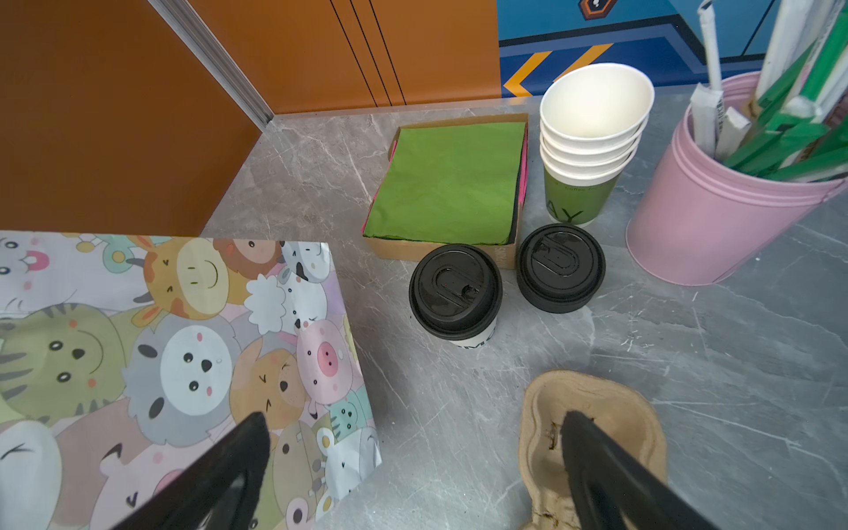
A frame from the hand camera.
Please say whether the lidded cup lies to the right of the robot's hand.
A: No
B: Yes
B: Yes
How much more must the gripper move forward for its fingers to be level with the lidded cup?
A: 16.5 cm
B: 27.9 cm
A: 16.5 cm
